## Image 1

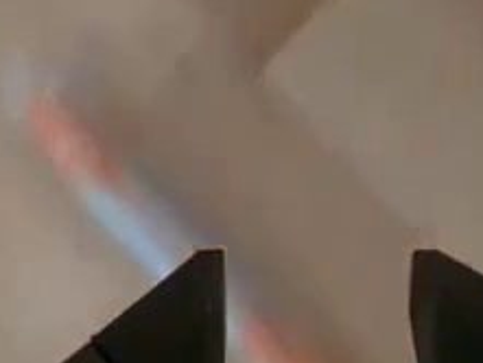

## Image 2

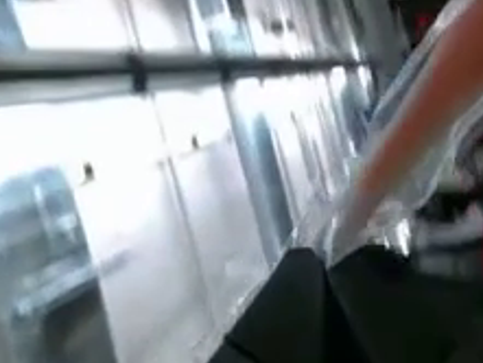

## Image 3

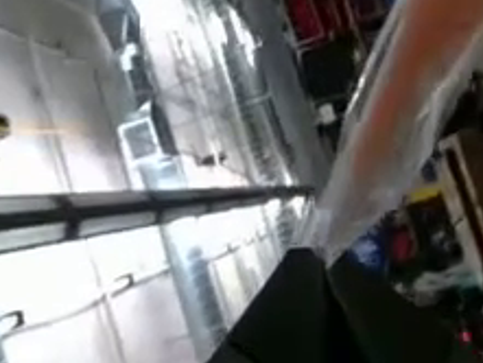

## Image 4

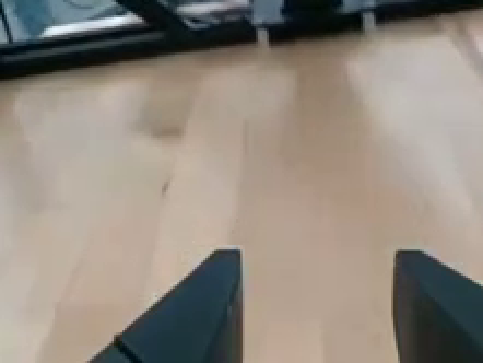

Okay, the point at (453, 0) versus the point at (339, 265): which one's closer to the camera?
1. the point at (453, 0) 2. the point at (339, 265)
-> 2.
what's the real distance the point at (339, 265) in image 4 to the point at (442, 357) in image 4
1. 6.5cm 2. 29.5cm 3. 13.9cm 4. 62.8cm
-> 2.
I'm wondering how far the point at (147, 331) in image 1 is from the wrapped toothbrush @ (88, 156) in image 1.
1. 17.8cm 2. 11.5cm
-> 2.
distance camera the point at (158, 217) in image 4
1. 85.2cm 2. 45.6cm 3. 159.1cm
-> 2.
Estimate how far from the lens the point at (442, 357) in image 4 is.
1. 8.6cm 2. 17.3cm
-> 1.
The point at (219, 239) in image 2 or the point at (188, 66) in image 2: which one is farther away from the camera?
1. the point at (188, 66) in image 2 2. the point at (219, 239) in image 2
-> 2.
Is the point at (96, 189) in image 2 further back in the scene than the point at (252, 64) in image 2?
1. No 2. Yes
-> 1.
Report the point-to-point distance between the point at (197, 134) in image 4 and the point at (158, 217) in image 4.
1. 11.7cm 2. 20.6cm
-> 1.
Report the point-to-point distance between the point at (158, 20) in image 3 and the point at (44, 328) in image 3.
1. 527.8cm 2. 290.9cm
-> 2.
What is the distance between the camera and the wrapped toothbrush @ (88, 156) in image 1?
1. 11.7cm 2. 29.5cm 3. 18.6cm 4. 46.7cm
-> 3.
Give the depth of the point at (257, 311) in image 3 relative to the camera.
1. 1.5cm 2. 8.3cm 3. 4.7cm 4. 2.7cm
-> 2.
